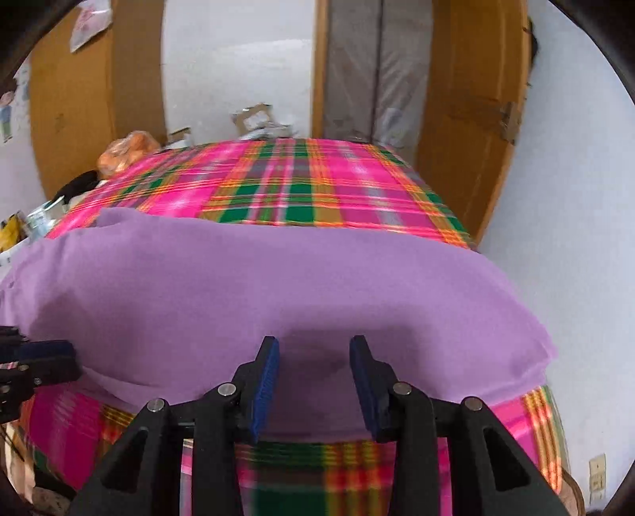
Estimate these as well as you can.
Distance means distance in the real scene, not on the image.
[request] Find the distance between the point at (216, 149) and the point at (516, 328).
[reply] approximately 65.1 cm
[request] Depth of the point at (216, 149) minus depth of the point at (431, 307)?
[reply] approximately 35.6 cm
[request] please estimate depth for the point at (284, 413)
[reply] approximately 11.3 cm
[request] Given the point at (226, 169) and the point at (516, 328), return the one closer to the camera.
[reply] the point at (516, 328)
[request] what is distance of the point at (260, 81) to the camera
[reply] approximately 106.1 cm
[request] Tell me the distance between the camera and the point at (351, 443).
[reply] approximately 10.7 cm
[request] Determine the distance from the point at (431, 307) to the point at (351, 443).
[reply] approximately 10.3 cm
